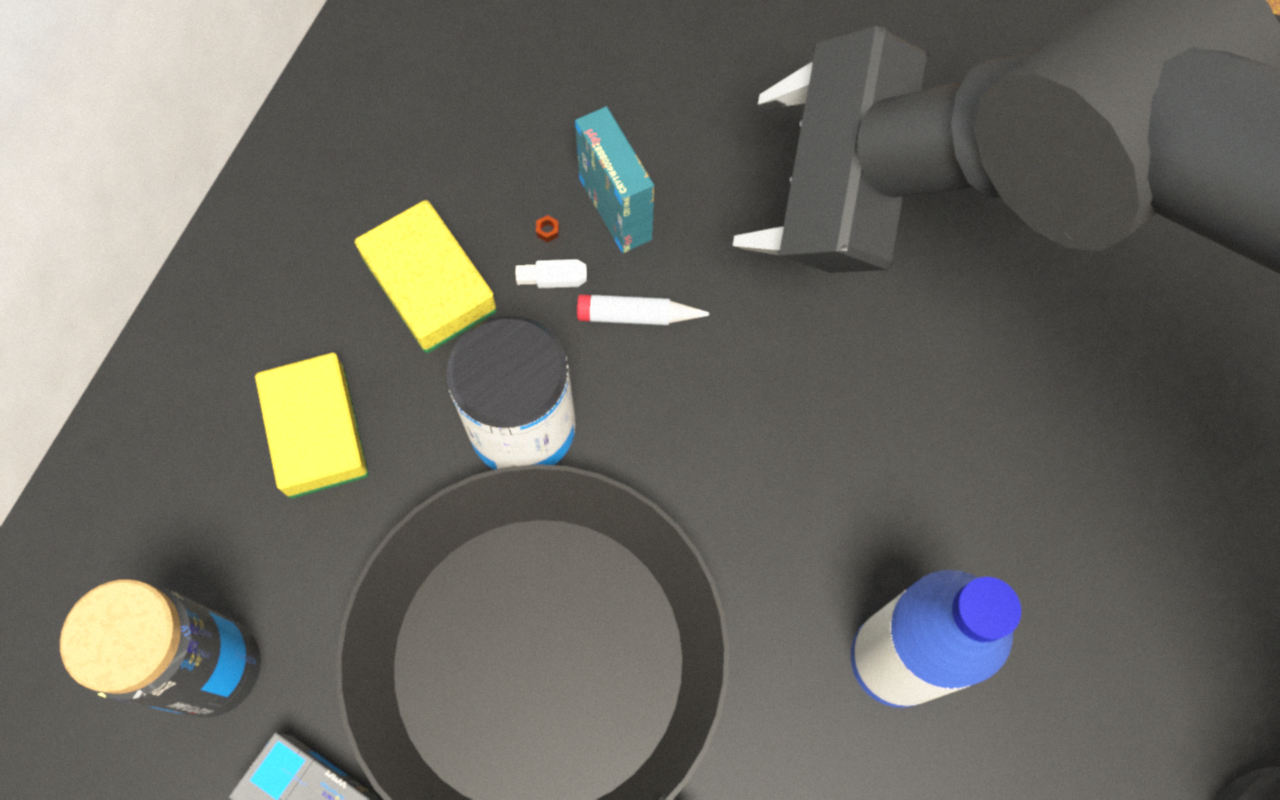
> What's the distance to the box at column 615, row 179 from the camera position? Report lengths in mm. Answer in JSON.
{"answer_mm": 749}
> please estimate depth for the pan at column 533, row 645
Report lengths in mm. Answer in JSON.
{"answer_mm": 712}
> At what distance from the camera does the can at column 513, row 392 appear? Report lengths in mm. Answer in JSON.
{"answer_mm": 660}
